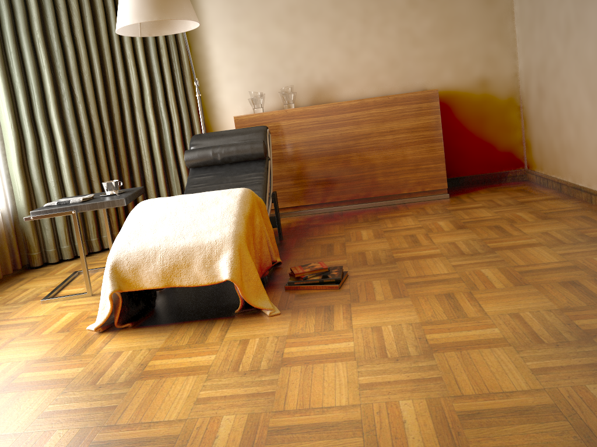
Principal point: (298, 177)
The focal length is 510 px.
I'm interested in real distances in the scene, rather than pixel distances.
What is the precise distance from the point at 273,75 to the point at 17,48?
2.02m

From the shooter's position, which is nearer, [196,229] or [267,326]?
[267,326]

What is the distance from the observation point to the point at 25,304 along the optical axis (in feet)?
9.47

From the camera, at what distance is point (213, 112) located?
185 inches

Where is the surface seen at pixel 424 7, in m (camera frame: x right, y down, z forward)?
(1.09, -1.47, 4.46)

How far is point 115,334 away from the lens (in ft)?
7.45

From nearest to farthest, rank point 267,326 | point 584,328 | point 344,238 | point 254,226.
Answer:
point 584,328
point 267,326
point 254,226
point 344,238

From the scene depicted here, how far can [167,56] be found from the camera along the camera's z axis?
14.2 feet

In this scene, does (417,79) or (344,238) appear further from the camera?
(417,79)

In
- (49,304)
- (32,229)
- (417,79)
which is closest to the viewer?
(49,304)

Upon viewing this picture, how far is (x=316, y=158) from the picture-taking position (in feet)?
14.0

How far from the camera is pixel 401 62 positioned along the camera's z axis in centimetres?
454

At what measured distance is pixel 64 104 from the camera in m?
3.78

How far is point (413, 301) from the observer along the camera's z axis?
2.20 meters

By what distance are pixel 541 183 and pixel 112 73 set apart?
3588mm

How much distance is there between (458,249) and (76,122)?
114 inches

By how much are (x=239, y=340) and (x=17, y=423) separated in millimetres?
787

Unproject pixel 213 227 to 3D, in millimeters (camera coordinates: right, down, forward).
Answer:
(-385, 229, 2324)

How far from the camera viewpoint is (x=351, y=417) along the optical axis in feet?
4.74

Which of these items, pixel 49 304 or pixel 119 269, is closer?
pixel 119 269

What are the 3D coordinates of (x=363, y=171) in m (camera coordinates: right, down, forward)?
(0.54, -0.04, 4.24)

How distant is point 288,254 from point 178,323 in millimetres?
1022

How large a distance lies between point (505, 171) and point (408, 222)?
150 cm
